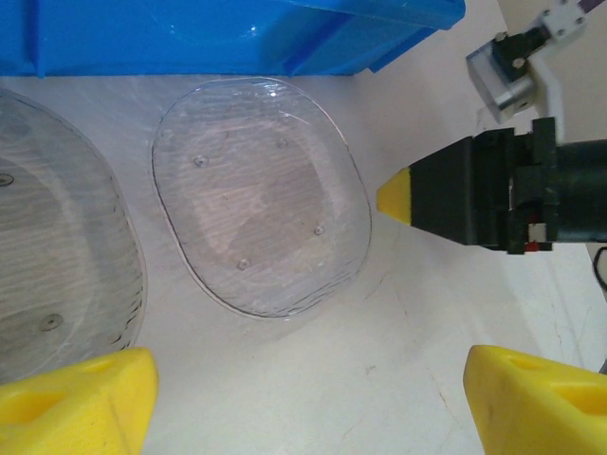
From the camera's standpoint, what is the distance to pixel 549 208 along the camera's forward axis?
6.89 inches

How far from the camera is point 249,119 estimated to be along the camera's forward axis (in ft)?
0.814

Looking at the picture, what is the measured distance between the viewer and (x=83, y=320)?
16.7 centimetres

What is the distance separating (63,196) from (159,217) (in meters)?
0.045

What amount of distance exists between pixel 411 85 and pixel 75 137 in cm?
31.1

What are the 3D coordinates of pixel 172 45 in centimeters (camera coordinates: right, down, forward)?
(-6.7, -9.3, 18.8)

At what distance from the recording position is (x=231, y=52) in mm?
216

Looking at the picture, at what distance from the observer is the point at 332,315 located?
25.0 cm

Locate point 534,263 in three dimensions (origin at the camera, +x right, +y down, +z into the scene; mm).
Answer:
(278, 45, 447)

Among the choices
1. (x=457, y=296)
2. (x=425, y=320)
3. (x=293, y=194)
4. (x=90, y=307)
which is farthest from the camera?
(x=457, y=296)

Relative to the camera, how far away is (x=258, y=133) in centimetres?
25.0

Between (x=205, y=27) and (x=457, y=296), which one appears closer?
(x=205, y=27)

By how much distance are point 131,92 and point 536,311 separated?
0.455m

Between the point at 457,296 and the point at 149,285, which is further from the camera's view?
the point at 457,296

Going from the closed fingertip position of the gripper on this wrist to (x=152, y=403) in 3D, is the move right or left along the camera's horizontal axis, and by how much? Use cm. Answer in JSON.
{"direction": "left", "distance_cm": 4.0}

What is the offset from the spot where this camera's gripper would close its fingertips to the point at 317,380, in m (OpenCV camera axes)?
(0.007, 0.061, 0.138)

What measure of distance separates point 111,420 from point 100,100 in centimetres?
17.3

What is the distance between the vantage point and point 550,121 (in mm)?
173

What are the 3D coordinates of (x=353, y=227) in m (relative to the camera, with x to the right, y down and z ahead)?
(0.037, 0.000, 0.281)

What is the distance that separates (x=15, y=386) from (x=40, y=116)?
0.150m

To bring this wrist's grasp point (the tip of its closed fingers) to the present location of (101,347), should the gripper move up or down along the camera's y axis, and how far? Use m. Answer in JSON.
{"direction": "down", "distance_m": 0.020}

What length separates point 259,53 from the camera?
8.98 inches

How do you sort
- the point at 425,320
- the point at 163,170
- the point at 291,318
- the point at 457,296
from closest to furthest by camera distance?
the point at 163,170 < the point at 291,318 < the point at 425,320 < the point at 457,296

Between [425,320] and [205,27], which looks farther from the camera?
[425,320]

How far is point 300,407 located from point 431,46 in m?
0.400

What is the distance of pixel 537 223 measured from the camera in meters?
0.183

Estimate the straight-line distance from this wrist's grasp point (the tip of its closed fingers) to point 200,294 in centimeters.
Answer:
12.2
